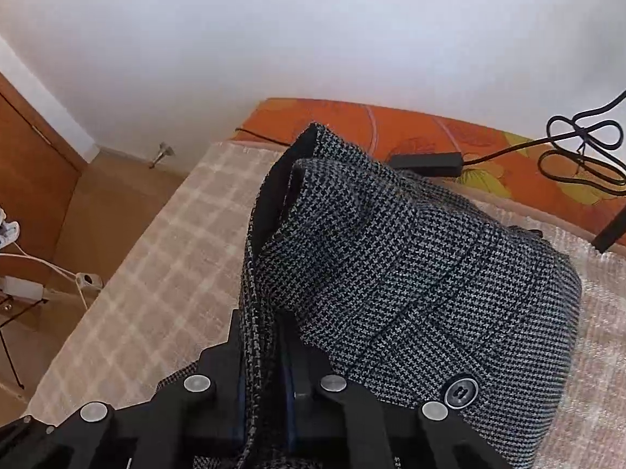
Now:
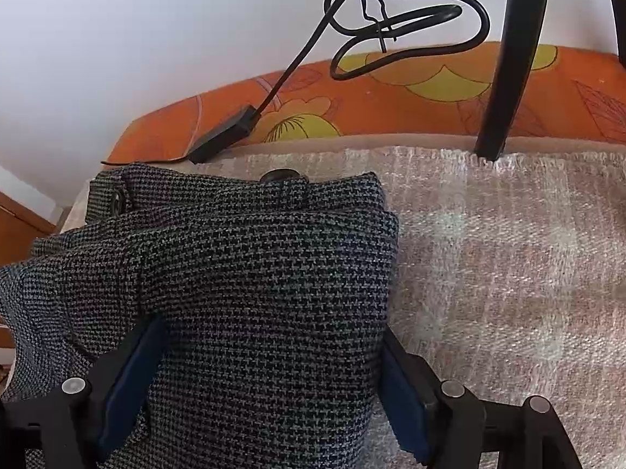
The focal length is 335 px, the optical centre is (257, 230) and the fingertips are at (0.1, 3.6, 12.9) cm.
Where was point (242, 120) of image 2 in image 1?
[459, 165]
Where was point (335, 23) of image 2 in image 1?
[554, 142]
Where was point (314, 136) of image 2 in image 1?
[494, 193]
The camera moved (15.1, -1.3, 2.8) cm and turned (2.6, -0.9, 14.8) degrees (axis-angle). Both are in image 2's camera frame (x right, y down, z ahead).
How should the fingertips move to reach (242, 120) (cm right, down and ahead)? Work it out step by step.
Match in image 1: (459, 165)
Lens distortion: too large to triangulate
Estimated depth: about 20.0 cm
Right of the camera: about -0.9 cm
Down from the camera: about -6.9 cm
Offset = (right, down, depth) - fingertips = (-0.9, -6.9, 20.0) - (0.1, 3.6, 12.9) = (-1.0, -10.5, 7.1) cm
Would closing now pinch that exact spot? no
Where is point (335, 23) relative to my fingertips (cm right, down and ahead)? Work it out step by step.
Match in image 1: (554, 142)
Lens distortion: too large to triangulate
Estimated depth: about 13.6 cm
Right of the camera: about 3.8 cm
Down from the camera: about -10.0 cm
Offset = (right, down, depth) - fingertips = (3.8, -10.0, 13.6) - (0.1, 3.6, 12.9) = (3.7, -13.6, 0.7) cm
Would closing now pinch that exact spot? no
